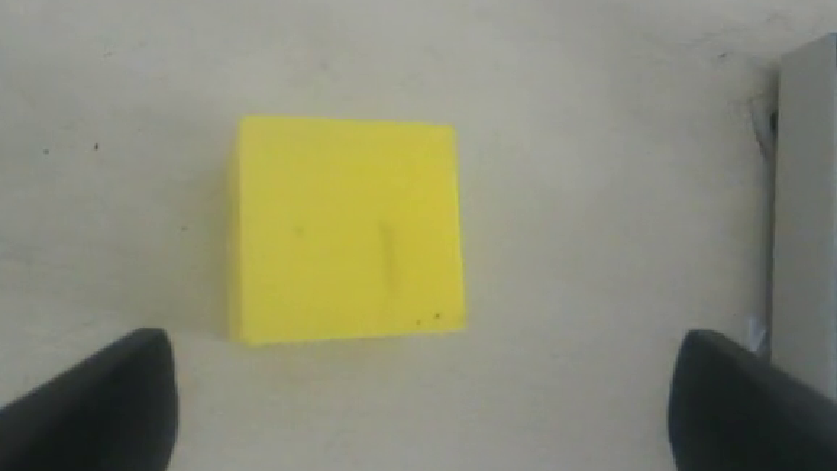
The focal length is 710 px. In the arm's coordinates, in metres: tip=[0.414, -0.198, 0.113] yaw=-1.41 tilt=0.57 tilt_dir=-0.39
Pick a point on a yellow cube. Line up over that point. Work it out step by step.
Yellow cube: pixel (345, 229)
Going straight down, the gripper lands at: (329, 366)
Offset right in the picture ≈ -0.006 m, ignoring height (the point only appears right of the landing spot because of the viewpoint)
Offset up in the picture ≈ 0.038 m
Picture right, in the arm's axes = (cos(yaw), sin(yaw)) = (cos(-1.41), sin(-1.41)) = (0.160, -0.987)
Picture up, in the arm's axes = (-sin(yaw), cos(yaw)) = (0.987, 0.160)
Move = offset right · picture right + offset up · picture up = -0.006 · (0.160, -0.987) + 0.038 · (0.987, 0.160) = (0.037, 0.012) m
Target = tip + move = (0.414, -0.198) + (0.037, 0.012) = (0.451, -0.186) m
Distance to move = √(0.037² + 0.012²) = 0.039 m
Lined up already (within 0.02 m)? 0.039 ≥ 0.02, so no
